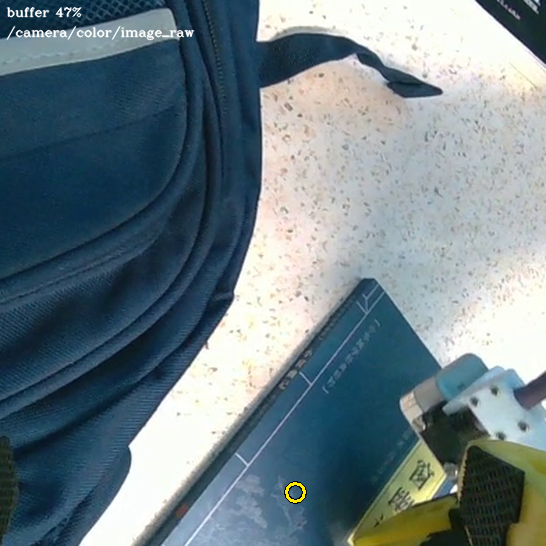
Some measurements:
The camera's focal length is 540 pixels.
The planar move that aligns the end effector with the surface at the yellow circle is 0.031 m to the right and 0.147 m down.
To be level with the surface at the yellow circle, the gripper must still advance 0.120 m.
